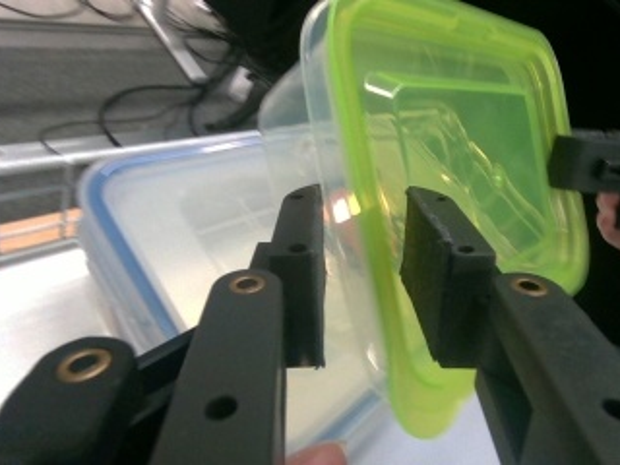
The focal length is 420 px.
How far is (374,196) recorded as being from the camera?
118 millimetres

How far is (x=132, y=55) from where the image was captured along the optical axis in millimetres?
1704

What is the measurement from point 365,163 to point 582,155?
111 mm

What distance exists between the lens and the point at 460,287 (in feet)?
0.262

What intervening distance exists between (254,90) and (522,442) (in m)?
1.837

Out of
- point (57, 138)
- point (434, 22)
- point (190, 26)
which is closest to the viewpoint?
point (434, 22)

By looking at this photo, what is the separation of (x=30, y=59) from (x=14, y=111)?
27.0cm

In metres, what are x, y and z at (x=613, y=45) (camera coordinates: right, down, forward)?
(0.660, -0.408, 0.866)

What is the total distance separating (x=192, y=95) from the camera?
171.2 cm

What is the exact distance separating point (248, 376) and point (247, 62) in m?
1.928

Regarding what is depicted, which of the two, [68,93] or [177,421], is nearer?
[177,421]

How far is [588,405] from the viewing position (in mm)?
48

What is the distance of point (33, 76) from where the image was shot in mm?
1411

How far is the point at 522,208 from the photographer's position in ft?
0.614

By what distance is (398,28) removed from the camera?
0.157 meters

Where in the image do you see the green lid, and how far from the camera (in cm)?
(450,165), 18.3 cm

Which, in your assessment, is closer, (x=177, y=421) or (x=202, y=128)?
(x=177, y=421)

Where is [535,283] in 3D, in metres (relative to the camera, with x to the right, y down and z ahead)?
(0.041, 0.009, 0.073)
